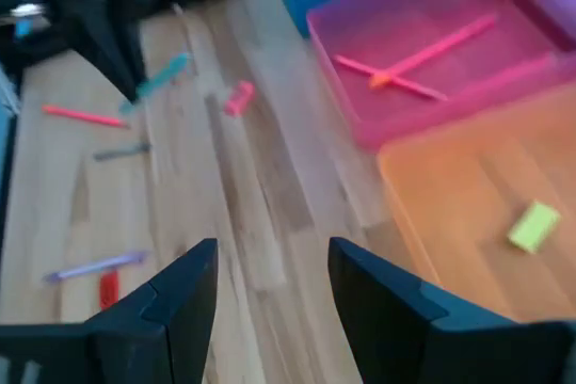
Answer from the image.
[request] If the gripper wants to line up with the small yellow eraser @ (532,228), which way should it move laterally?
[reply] Right.
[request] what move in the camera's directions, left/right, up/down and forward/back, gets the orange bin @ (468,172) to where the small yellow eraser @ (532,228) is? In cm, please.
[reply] Right 3.0 cm, then down 5.3 cm, then back 4.3 cm.
